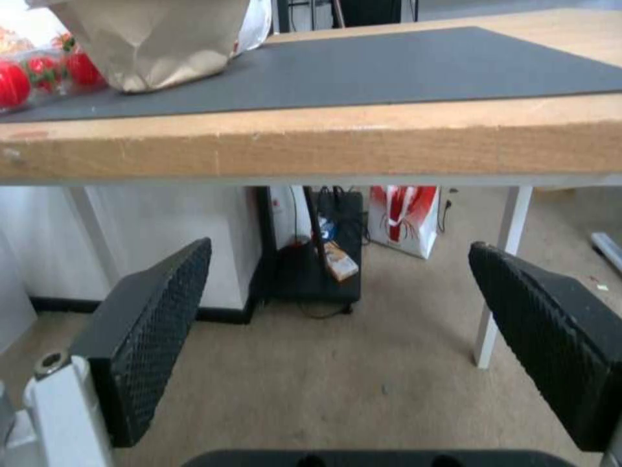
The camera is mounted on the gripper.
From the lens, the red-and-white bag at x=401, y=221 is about 131.4cm away.
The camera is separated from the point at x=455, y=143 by 15.6cm.
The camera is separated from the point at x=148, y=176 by 19.8cm.
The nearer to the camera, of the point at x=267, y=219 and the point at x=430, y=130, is the point at x=430, y=130.
